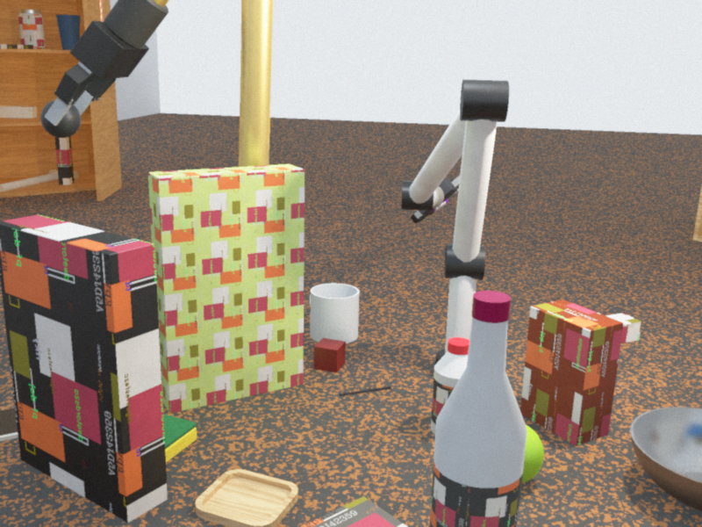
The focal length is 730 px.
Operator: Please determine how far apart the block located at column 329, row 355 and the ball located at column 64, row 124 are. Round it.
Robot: approx. 53 cm
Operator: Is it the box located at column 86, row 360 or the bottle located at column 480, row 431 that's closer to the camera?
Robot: the bottle
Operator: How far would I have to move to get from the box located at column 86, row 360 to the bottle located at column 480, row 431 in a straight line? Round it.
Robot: approx. 42 cm
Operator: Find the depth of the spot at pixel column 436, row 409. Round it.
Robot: approx. 96 cm
